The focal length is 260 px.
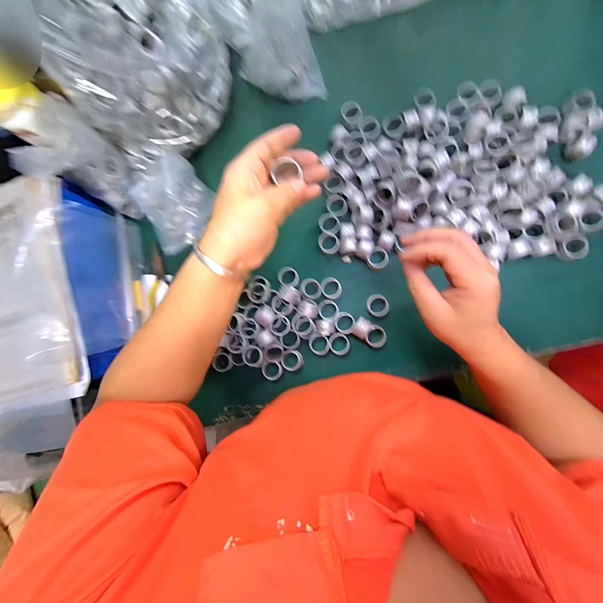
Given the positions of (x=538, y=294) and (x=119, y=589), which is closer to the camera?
(x=119, y=589)

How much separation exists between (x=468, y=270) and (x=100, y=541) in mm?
296

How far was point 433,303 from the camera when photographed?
0.23m

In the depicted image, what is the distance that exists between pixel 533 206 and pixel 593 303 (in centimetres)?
14.9

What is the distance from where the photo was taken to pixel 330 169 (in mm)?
368

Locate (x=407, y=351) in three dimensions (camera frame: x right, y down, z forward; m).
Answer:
(0.148, 0.070, 0.356)

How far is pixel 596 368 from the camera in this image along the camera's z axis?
1.286 ft

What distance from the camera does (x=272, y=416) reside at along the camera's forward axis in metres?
0.27

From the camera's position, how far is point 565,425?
0.767 feet

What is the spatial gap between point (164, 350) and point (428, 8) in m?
0.61

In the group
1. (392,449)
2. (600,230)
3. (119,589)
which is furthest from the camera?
(600,230)

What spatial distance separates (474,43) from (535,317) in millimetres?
421

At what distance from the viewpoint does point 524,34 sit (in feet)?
1.25

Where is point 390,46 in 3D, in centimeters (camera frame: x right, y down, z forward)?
(14.0, -40.2, 40.2)

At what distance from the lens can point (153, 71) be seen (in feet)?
0.90

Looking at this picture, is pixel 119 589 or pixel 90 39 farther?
pixel 90 39

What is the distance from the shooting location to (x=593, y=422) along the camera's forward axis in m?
0.23

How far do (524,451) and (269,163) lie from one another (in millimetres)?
331

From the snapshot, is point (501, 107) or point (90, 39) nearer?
point (90, 39)

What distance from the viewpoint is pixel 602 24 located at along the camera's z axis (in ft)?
1.18

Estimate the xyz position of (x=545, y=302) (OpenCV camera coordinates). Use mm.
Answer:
(335, 1, 351)

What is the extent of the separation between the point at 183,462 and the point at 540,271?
468 mm

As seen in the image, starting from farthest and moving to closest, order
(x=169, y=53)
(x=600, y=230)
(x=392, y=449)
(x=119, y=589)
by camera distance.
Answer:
(x=600, y=230) > (x=169, y=53) > (x=392, y=449) > (x=119, y=589)
